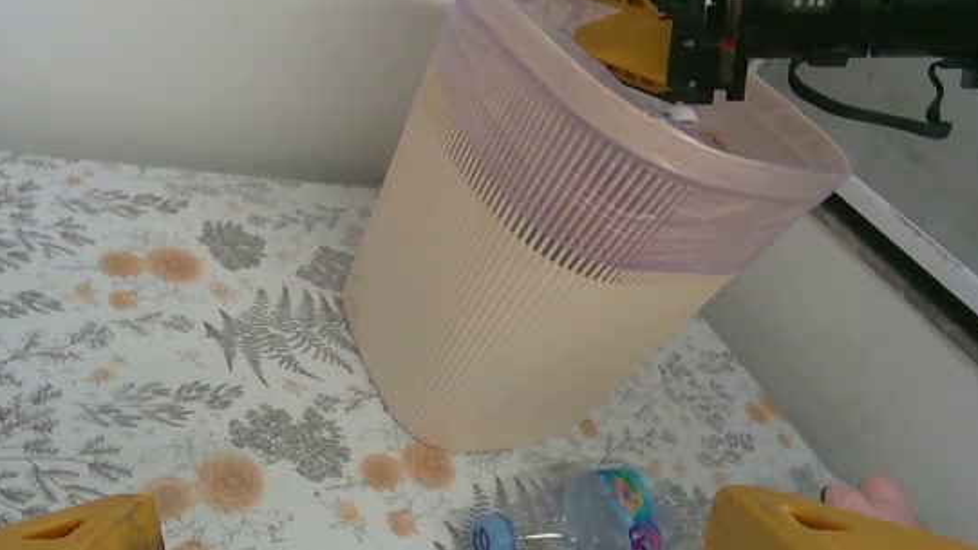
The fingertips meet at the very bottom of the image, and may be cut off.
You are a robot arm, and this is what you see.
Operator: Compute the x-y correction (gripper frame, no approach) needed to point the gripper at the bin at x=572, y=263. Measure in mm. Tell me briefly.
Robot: Shift 83 millimeters to the right and 106 millimeters down.
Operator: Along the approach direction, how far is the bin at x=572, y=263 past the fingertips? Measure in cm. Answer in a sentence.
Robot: The forward offset of the bin at x=572, y=263 from the gripper's fingertips along the gripper's pointing direction is 30 centimeters.
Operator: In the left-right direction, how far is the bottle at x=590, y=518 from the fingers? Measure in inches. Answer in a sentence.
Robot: The side-to-side move that centers the gripper on the bottle at x=590, y=518 is 5 inches to the right.
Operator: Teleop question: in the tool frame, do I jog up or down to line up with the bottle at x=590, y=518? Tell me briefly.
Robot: It's down.
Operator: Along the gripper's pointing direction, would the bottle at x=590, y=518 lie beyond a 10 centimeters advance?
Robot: Yes.
